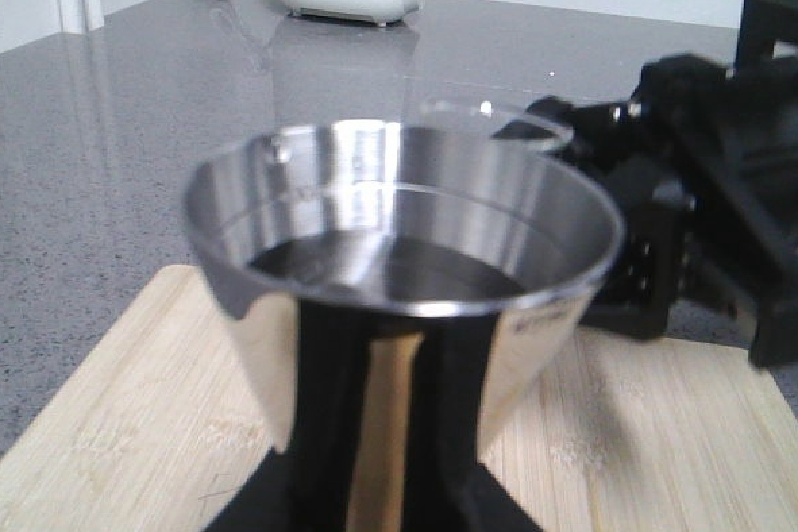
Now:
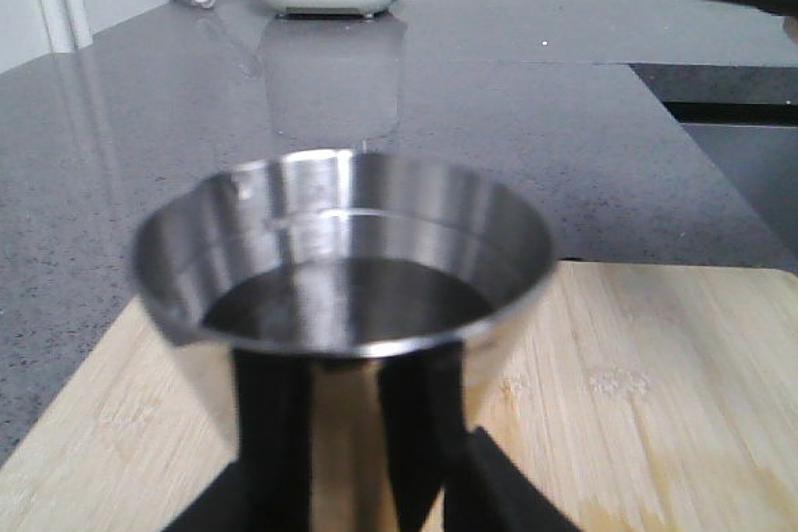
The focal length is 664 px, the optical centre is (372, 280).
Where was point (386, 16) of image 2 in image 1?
[400, 27]
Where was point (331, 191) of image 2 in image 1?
moved
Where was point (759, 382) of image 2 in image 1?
[710, 467]
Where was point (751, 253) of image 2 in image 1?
[722, 323]
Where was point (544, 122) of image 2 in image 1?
hidden
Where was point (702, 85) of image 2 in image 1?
hidden
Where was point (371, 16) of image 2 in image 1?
[385, 25]
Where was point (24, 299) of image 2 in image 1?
[14, 301]
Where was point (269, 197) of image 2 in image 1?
moved
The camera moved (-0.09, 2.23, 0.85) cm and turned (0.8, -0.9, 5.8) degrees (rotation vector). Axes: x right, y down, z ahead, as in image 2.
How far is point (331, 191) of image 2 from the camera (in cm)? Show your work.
In image 1: it moved, so can't triangulate
Depth ≈ 9.4 cm
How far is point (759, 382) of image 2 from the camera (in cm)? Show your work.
In image 1: (710, 467)
Lens distortion: small
With the camera's turn undone = (710, 467) rotated by (-0.8, 0.9, -5.8) degrees = (742, 443)
Parallax in y = 443 - 382 = 61 px
Pixels from centre = 443 - 280 = 163 px
Depth = (focal length · move down - pixels from centre · move ahead) / parallax = (664 · 2.23 - 163 · 0.85) / 61 = (1480.72 - 138.55) / 61 = 1342.17 / 61 = 22.0 cm
